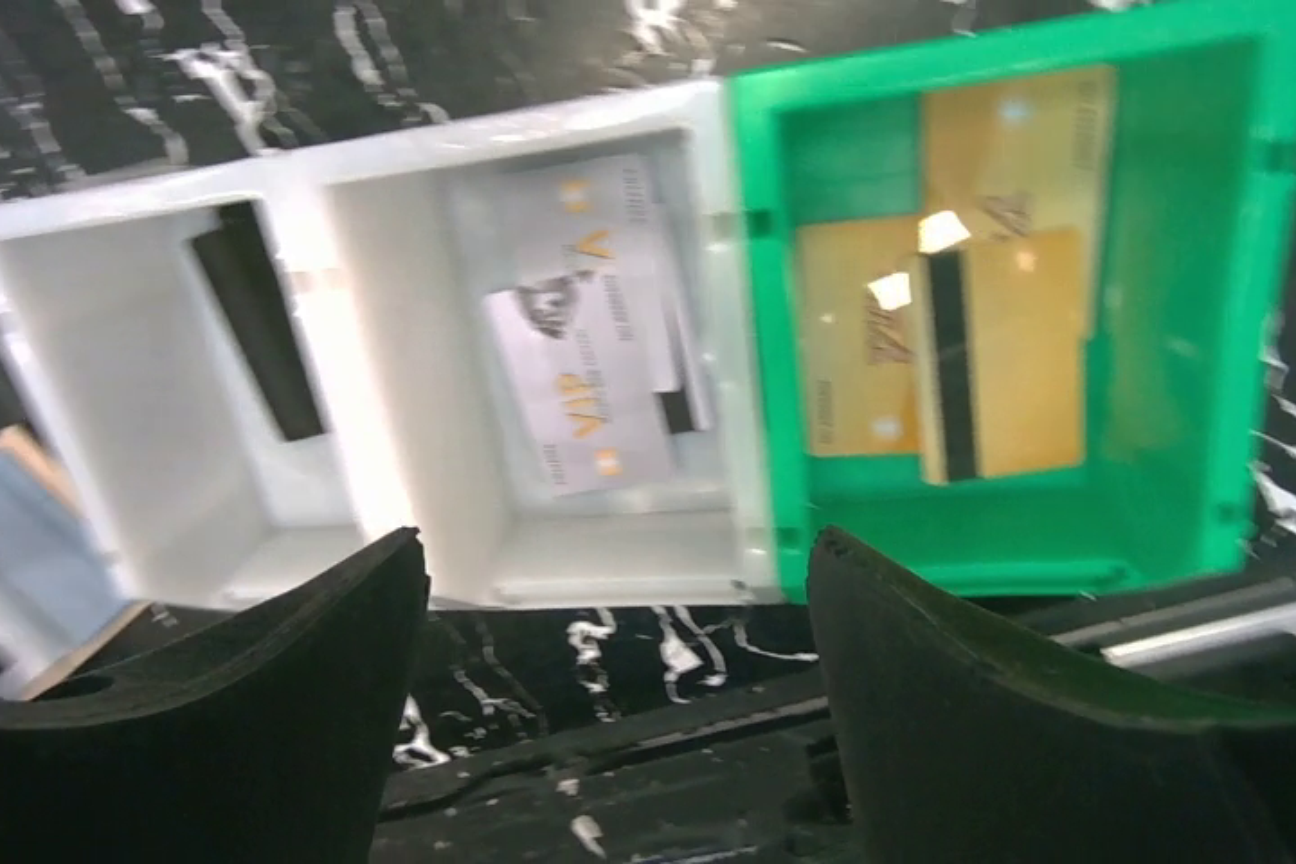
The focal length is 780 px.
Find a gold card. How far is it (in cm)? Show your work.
Position in the image: (859, 378)
Endpoints: (856, 220), (856, 454)
Size in the image = 454 − 220 = 234 px
Physical size ≈ 8.4 cm
Depth = focal length × physical size / size in the image = 780 × 8.4 / 234 = 28.0 cm
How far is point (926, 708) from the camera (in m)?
0.087
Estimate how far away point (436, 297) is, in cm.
27.1
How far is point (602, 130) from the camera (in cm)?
19.1
